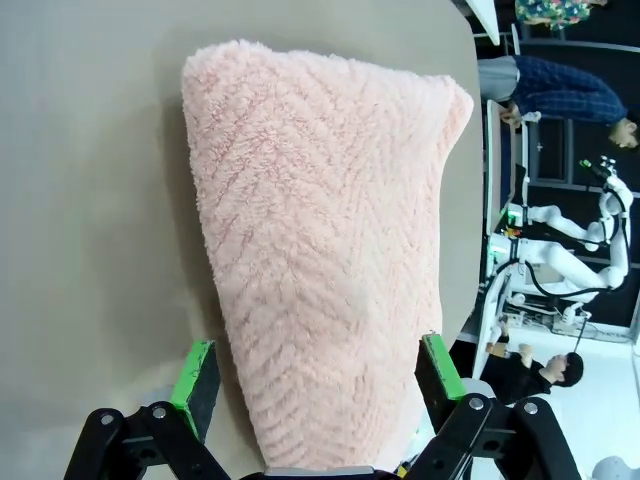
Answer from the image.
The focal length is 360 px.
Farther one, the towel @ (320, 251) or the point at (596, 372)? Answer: Looks like the point at (596, 372).
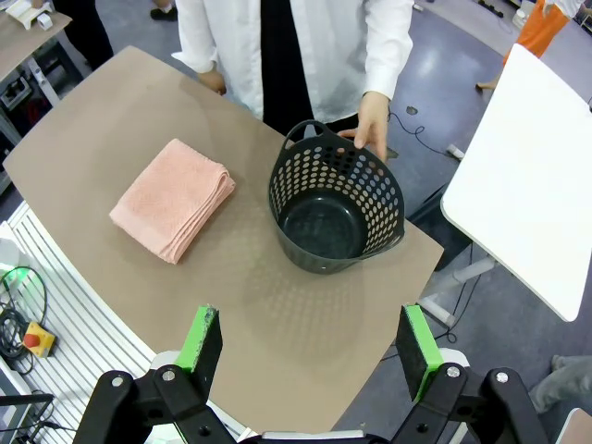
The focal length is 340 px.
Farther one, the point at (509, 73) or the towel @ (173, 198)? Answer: Looks like the point at (509, 73).
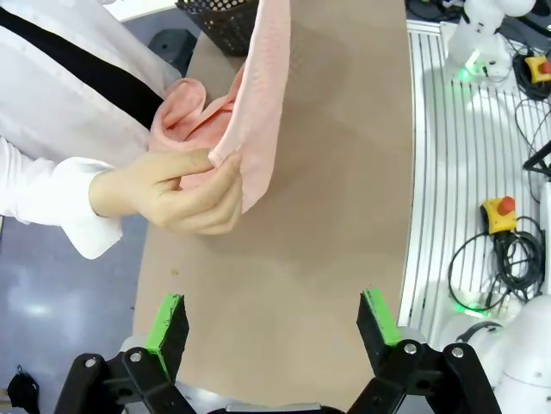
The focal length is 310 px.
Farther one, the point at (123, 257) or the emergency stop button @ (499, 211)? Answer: Looks like the point at (123, 257).
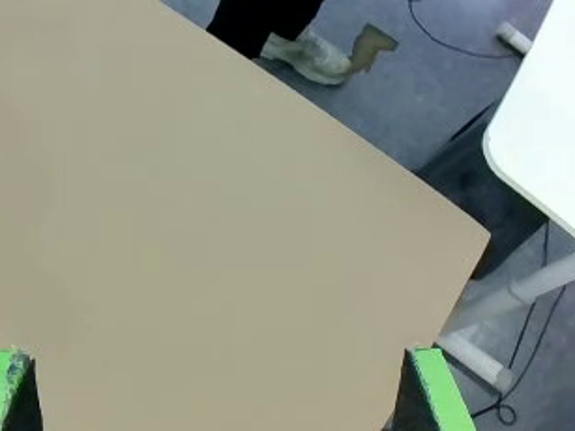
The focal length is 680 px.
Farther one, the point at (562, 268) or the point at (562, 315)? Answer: Looks like the point at (562, 315).
